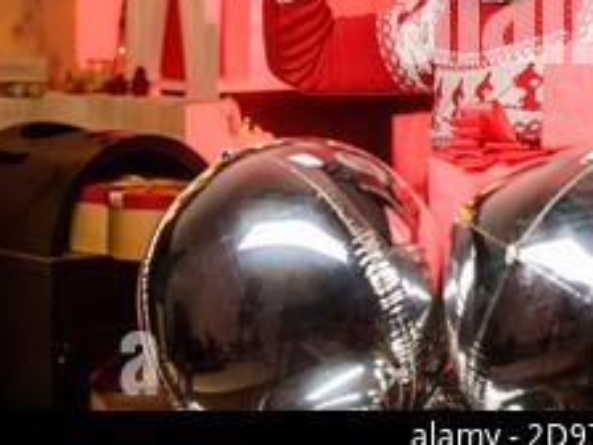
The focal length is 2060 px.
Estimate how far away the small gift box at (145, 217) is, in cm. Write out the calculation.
Endpoints: (139, 179), (139, 261)
Physical size ≈ 15.8 cm
Size in pixels = 261 - 179 = 82 px
Distance = focal length · physical size / size in pixels = 2060 · 15.8 / 82 = 396.9 cm
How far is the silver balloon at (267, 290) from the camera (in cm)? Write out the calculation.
Endpoints: (138, 281), (431, 283)
Physical size ≈ 26.1 cm
Size in pixels = √((431 - 138)² + (283 - 281)²) = 293 px
Distance = focal length · physical size / size in pixels = 2060 · 26.1 / 293 = 183.5 cm
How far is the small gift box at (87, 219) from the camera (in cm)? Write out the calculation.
Endpoints: (92, 184), (88, 255)
Physical size ≈ 14.1 cm
Size in pixels = √((92 - 88)² + (255 - 184)²) = 71 px
Distance = focal length · physical size / size in pixels = 2060 · 14.1 / 71 = 409.1 cm
